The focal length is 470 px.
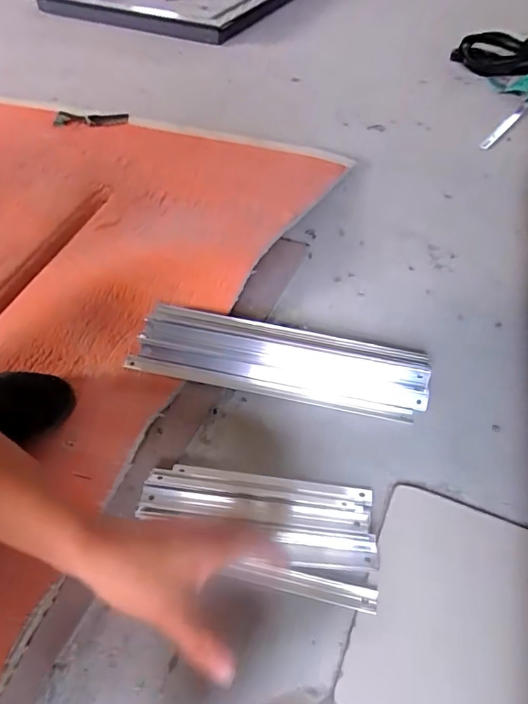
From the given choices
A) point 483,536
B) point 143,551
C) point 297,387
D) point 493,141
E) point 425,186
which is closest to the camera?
point 143,551

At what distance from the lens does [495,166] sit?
894 mm

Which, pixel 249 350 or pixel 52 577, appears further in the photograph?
pixel 249 350

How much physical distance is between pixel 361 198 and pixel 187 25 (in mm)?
961

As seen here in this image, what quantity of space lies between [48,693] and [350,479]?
32.1 cm

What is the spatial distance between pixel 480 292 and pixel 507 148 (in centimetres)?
46.2

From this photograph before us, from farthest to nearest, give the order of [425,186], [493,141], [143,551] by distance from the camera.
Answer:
[493,141], [425,186], [143,551]

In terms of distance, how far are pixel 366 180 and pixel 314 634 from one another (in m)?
0.77

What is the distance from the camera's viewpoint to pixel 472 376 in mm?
578

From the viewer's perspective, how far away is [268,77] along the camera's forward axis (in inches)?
55.58

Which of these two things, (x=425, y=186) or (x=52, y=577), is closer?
(x=52, y=577)

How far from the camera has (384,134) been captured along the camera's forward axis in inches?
40.12

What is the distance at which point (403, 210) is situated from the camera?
0.82 meters

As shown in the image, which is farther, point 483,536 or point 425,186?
point 425,186

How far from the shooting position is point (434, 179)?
892 millimetres

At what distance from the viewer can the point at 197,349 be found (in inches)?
22.80

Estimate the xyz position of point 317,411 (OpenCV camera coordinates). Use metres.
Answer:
(0.063, 0.070, 0.551)

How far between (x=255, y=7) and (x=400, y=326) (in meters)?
1.40

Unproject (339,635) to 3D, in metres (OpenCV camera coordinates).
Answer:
(0.066, 0.246, 0.402)

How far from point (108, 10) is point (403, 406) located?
1.53 metres

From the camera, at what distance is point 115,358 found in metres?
0.59

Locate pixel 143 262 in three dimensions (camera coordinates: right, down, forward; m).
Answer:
(-0.174, -0.129, 0.690)

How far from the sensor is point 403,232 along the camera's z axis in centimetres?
77.6
